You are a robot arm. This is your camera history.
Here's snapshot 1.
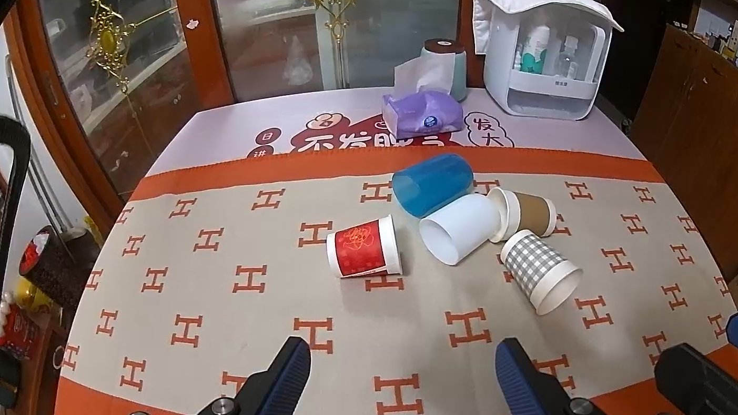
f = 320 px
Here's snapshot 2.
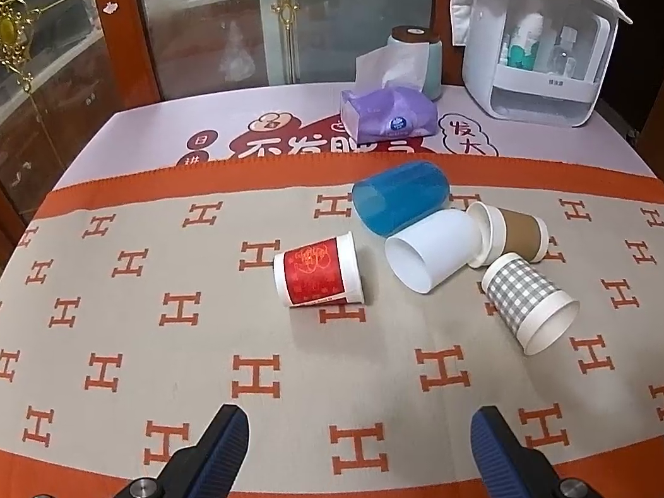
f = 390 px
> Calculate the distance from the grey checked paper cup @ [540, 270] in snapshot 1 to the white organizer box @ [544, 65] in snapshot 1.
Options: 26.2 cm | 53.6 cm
53.6 cm
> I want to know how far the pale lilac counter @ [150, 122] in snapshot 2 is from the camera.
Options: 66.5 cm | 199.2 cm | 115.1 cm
66.5 cm
